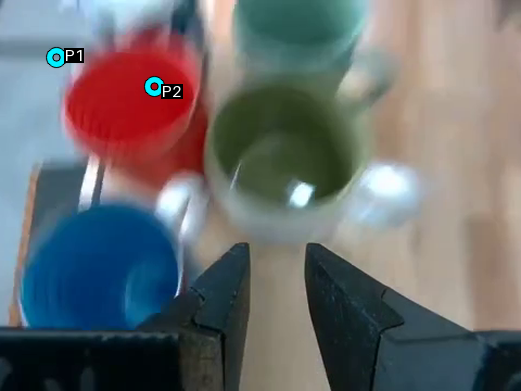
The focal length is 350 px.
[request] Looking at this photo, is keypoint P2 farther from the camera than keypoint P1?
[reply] no
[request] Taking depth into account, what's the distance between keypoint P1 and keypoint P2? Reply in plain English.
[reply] Measured in 3D, the distance from keypoint P1 to keypoint P2 is 160.4 cm.
